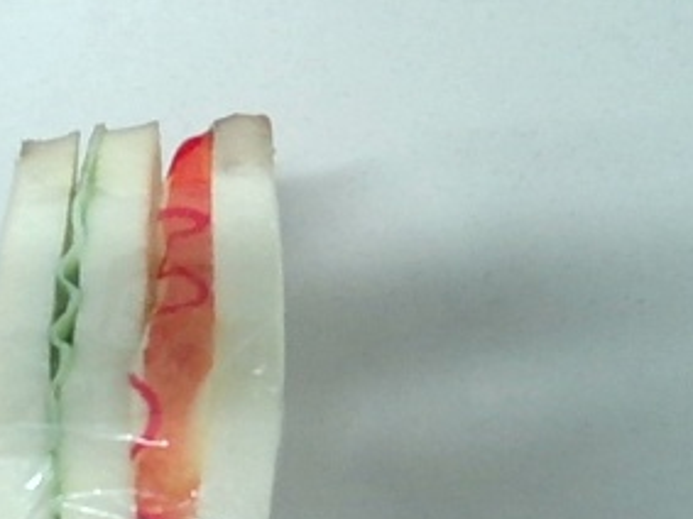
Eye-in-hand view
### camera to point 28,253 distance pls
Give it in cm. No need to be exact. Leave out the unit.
15

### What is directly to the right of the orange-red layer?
A slice of white bread

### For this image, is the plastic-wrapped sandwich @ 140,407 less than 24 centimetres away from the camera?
Yes

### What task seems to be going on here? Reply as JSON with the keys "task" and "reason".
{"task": "unclear", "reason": "no gripper or hand is in view and nothing is visibly being handled; the camera may just be viewing the food"}

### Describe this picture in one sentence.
A layered sandwich on white bread, with a green filling and an orange-red filling, is seen in shiny clear wrap against a plain pale grey surface.

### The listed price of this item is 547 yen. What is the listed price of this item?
547 yen

